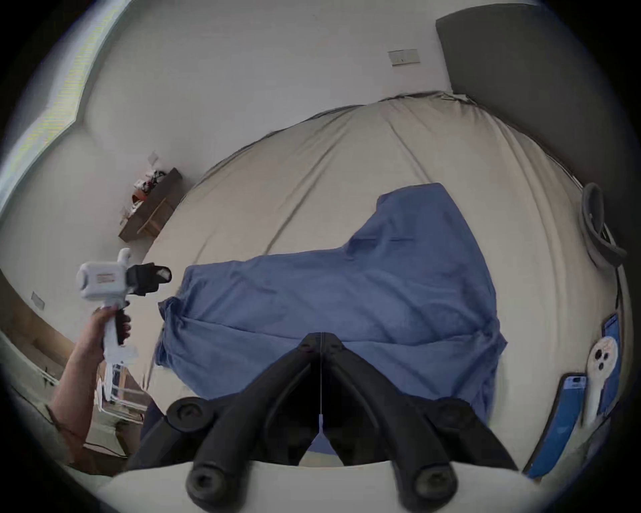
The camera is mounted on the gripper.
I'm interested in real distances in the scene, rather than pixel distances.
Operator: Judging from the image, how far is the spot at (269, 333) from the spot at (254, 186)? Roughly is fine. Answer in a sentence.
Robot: The distance of the spot at (269, 333) from the spot at (254, 186) is about 55 cm.
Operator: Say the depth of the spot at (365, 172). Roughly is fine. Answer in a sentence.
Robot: From where the picture was taken, the spot at (365, 172) is about 42 cm away.
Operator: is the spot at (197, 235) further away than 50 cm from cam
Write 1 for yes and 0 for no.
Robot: 1
